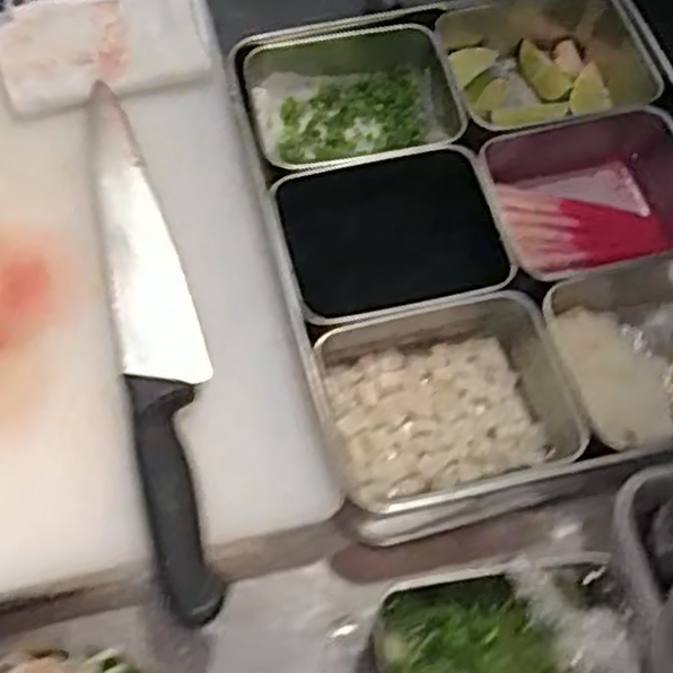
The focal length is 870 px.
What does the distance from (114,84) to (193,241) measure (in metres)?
0.133

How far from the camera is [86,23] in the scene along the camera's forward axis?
0.591 metres

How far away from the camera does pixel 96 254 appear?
20.83 inches

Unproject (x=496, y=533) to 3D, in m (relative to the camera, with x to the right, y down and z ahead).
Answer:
(0.094, 0.117, 0.548)

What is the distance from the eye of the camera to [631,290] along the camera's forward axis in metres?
0.606

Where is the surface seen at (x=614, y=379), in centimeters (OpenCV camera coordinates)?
(17.2, 2.6, 57.8)

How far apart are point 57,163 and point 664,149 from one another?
0.416 metres

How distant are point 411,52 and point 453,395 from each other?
0.854ft

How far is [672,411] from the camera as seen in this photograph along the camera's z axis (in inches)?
23.75

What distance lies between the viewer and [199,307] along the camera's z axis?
529mm

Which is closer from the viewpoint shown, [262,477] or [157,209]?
[262,477]

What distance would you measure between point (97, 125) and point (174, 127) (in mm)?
52

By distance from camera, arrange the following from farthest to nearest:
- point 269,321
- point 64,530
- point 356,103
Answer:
point 356,103, point 269,321, point 64,530

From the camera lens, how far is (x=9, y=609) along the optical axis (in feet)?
1.609

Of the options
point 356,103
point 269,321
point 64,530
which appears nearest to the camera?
point 64,530

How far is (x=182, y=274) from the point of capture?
0.533 m

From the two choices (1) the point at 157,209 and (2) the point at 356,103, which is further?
(2) the point at 356,103

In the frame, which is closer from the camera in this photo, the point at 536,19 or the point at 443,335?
the point at 443,335

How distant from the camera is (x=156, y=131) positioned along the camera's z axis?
564 mm

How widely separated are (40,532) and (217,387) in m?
0.127

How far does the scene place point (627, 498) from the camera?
19.37 inches

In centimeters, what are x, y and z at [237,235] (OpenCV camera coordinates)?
(-6.2, -6.3, 53.8)

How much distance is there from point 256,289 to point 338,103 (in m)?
0.197
